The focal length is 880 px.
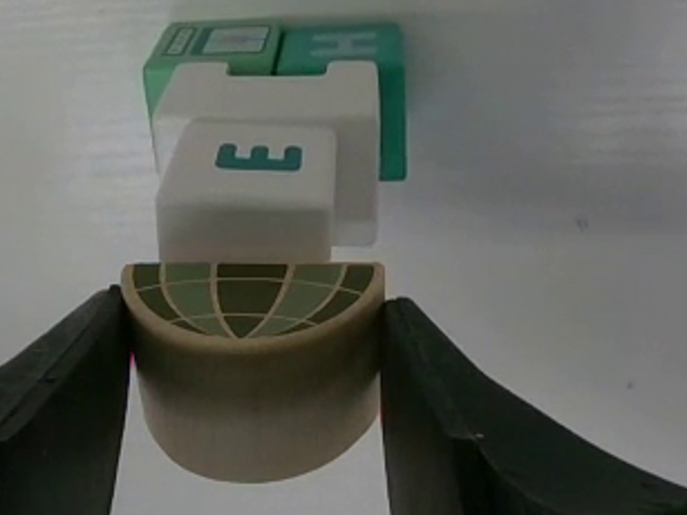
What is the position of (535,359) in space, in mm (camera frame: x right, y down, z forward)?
(59, 31, 276)

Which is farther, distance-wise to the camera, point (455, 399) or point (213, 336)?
point (213, 336)

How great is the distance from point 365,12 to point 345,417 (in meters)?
0.12

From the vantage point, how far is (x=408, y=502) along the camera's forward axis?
0.367 ft

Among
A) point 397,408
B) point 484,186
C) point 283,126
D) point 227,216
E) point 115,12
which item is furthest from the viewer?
point 484,186

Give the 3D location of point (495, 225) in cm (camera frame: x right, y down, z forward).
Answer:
(4.2, -0.9, 25.0)

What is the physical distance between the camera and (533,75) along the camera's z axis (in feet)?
0.74

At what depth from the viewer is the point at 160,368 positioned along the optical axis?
0.14m

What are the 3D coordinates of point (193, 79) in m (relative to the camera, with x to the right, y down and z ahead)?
(-0.032, -0.038, 0.184)

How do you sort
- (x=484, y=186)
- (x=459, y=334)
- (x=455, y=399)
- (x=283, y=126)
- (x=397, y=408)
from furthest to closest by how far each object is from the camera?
(x=459, y=334) > (x=484, y=186) > (x=283, y=126) > (x=397, y=408) > (x=455, y=399)

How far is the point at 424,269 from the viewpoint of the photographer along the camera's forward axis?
0.26 metres

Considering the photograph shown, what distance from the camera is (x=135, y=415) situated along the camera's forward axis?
0.952 feet

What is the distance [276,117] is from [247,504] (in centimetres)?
18.6

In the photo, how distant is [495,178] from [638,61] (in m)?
0.05

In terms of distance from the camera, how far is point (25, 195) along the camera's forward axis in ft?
0.81

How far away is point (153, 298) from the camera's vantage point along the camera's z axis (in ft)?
0.46

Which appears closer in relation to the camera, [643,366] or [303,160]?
[303,160]

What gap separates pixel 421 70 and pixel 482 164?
3.2 cm

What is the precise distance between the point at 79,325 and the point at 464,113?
0.14 m

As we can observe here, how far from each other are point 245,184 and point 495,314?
13.6 cm

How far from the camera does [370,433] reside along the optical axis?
0.29 m

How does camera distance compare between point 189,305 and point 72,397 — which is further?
point 189,305

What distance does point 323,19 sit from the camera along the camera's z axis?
21.8 cm
